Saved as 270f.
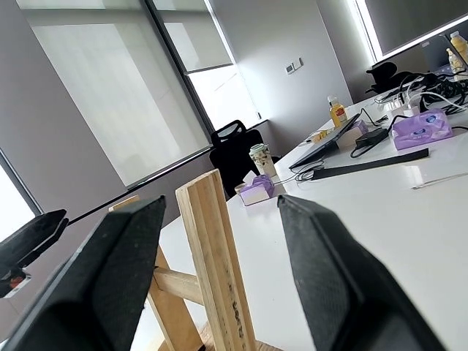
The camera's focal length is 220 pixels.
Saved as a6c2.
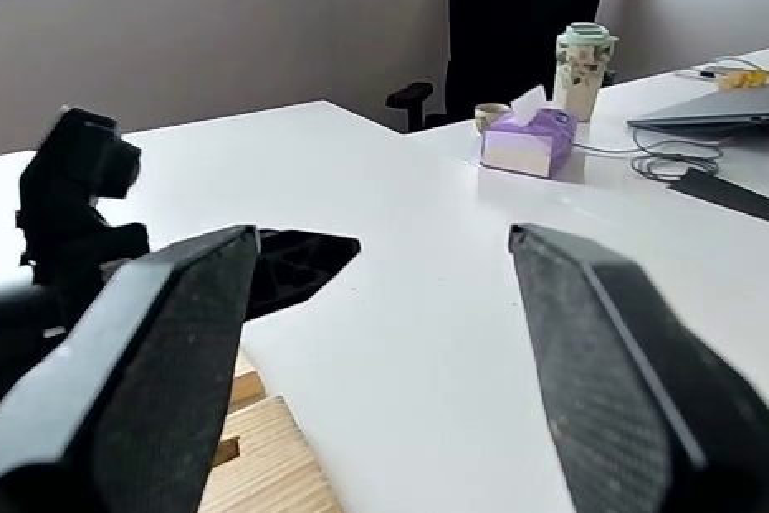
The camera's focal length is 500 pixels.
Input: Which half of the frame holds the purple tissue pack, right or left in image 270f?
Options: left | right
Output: right
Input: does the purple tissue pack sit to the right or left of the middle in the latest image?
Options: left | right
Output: right
